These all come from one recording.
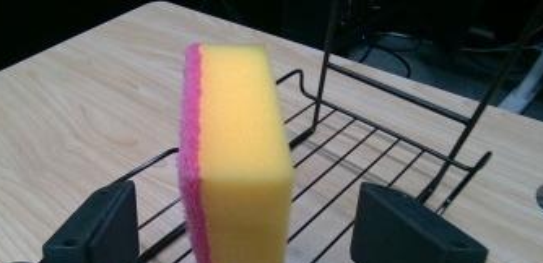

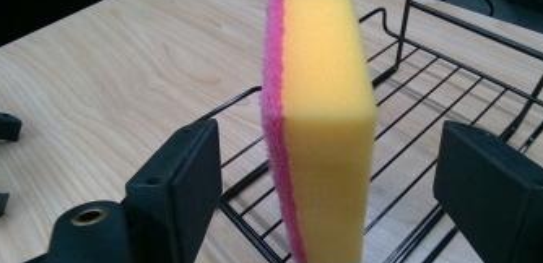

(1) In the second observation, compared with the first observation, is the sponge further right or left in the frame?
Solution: right
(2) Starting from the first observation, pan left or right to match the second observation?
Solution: left
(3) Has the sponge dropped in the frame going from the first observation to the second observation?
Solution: no
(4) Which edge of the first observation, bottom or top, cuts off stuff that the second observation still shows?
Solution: bottom
